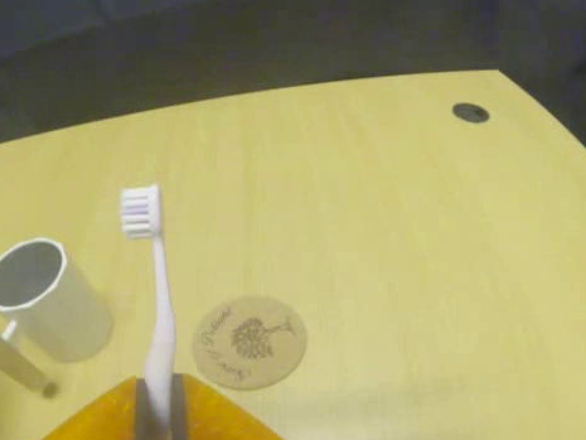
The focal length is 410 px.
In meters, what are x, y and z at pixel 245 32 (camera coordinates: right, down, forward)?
(-0.054, -0.325, 0.560)

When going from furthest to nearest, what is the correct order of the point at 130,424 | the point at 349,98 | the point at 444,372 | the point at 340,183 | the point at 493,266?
1. the point at 349,98
2. the point at 340,183
3. the point at 493,266
4. the point at 444,372
5. the point at 130,424

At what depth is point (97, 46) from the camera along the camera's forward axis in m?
0.544

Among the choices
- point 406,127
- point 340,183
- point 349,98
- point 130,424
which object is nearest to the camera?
point 130,424

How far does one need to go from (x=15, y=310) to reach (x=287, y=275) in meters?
0.222

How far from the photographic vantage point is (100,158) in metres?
0.539

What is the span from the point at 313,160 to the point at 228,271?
0.654 feet

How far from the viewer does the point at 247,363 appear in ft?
0.920

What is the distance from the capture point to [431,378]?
0.267 meters

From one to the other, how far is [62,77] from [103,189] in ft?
0.972

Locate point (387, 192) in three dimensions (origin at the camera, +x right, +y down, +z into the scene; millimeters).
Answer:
(104, -32, 429)

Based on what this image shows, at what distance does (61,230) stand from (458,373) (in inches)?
17.48

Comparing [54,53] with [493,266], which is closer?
[493,266]

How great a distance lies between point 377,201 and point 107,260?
0.286 m

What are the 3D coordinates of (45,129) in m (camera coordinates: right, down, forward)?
(-0.457, -0.201, 0.642)

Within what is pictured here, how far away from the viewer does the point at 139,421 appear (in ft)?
0.335

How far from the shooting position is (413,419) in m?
0.244

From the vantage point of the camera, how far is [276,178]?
0.462 meters

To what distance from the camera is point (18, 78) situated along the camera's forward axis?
0.557 m

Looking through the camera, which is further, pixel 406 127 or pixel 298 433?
pixel 406 127

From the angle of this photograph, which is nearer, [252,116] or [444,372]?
[444,372]

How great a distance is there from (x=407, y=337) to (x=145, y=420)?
9.34 inches

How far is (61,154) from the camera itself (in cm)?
56.3
